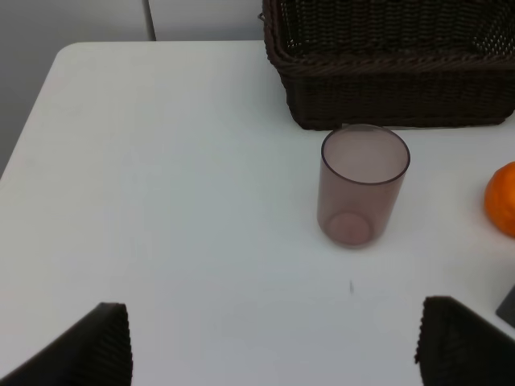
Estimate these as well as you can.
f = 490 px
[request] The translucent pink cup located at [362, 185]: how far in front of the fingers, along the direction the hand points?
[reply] approximately 234 millimetres
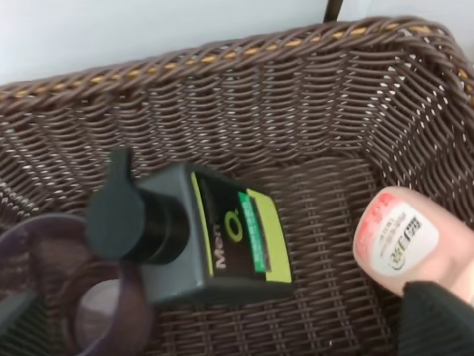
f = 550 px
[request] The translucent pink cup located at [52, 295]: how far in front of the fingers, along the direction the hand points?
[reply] approximately 180 millimetres
